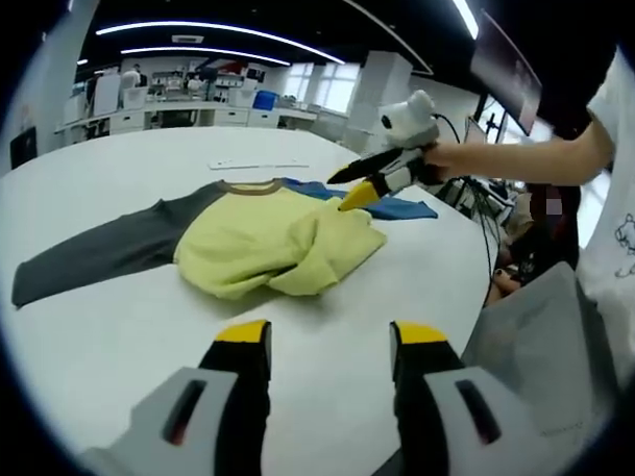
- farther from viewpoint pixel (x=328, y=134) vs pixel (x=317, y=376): pixel (x=328, y=134)
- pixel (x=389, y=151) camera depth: 12 inches
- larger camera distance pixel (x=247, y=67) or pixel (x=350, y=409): pixel (x=247, y=67)
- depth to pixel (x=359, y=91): 160 inches
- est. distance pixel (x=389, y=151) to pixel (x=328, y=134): 105 inches
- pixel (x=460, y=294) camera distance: 12 inches
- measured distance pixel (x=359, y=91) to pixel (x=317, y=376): 207 inches
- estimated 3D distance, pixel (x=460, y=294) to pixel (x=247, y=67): 297 inches
